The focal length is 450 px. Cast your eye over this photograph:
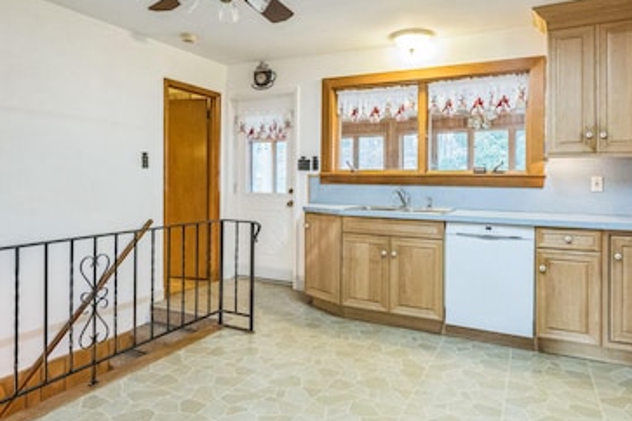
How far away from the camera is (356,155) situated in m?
4.38

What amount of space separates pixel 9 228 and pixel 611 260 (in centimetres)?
388

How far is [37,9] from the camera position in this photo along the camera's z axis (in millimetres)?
2996

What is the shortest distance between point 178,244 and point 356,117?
243 centimetres

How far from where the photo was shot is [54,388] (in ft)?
11.6

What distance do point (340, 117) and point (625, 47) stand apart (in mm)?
2362

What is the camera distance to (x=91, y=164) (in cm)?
348

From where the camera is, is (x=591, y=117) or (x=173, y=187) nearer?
(x=591, y=117)

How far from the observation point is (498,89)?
3635 mm

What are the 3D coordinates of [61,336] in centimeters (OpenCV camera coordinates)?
(-181, 88, 329)

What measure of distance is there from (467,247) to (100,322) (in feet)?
9.47

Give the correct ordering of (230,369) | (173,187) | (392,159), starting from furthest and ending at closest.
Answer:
(173,187) → (392,159) → (230,369)

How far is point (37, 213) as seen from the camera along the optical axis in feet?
10.2

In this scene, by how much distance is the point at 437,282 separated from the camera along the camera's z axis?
11.1ft

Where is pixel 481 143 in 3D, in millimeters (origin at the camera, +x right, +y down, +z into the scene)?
(1410, -588, 3782)

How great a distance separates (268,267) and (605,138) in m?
3.32

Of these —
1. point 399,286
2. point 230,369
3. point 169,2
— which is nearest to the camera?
point 169,2

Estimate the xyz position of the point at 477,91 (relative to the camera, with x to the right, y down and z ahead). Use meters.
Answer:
(1.37, -1.02, 3.72)

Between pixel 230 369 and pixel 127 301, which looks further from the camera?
pixel 127 301

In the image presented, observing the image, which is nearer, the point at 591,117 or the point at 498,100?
the point at 591,117

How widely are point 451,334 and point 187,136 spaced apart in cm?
341

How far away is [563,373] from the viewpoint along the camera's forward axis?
9.28 feet

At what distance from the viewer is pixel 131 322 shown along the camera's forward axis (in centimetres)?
388
